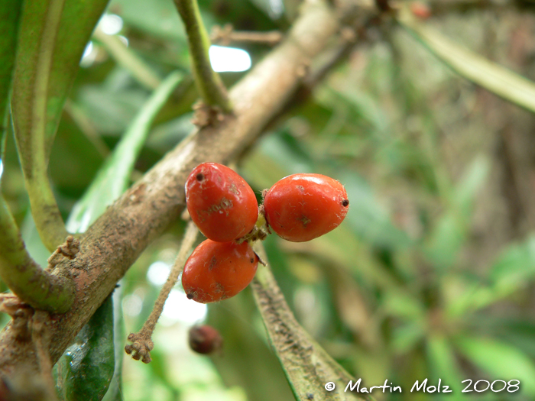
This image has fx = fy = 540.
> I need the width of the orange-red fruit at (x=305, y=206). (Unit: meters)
0.009 m
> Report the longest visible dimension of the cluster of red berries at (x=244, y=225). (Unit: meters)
0.024 m
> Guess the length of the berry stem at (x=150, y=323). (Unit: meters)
0.020 m
